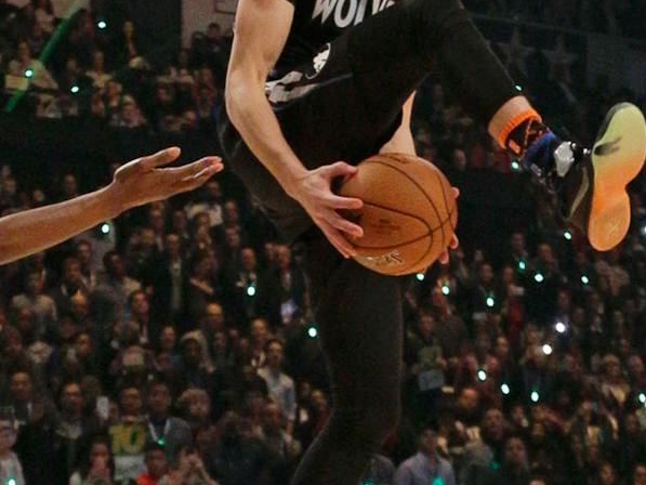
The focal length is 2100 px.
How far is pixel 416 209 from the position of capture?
586 centimetres

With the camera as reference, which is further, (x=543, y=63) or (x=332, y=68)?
(x=543, y=63)

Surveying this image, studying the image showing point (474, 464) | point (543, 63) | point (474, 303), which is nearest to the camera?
point (474, 464)

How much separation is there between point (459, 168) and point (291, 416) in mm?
7941

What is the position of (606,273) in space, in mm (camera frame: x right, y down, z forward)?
(3213, 346, 24330)

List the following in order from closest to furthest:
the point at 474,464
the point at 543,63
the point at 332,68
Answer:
1. the point at 332,68
2. the point at 474,464
3. the point at 543,63

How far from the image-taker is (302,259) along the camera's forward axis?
21.8ft

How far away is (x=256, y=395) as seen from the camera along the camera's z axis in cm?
1722

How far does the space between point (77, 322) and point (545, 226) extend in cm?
891

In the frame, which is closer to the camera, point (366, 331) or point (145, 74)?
point (366, 331)

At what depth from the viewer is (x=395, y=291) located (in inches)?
256

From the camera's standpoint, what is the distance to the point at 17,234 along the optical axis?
5184 mm

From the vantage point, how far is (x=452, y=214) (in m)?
5.98

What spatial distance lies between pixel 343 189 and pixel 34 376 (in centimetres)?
1034

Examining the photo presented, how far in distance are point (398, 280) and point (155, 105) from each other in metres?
17.0

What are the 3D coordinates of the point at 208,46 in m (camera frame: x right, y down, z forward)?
(-1.39, -2.40, 25.61)

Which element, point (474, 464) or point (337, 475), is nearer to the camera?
point (337, 475)

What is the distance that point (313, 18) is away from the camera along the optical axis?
21.3 feet

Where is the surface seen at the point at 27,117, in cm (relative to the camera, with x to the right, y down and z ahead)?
(-310, -131, 2194)

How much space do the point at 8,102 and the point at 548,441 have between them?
23.0 ft

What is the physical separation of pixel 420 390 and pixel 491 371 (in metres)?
1.12

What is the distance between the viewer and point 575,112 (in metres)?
28.9

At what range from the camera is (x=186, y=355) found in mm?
17413
